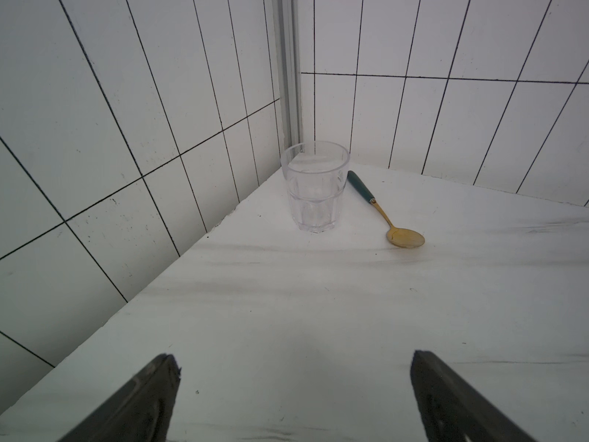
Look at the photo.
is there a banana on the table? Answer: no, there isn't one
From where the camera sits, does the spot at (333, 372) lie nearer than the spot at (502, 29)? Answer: Yes.
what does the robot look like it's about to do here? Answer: it looks like it's about to pick up or move one of the things on the table, maybe the spoon or the cup.
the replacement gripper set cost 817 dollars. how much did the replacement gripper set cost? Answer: it cost 817 dollars.
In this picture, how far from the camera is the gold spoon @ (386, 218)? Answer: 33.4 centimeters.
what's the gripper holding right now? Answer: nothing, it's empty
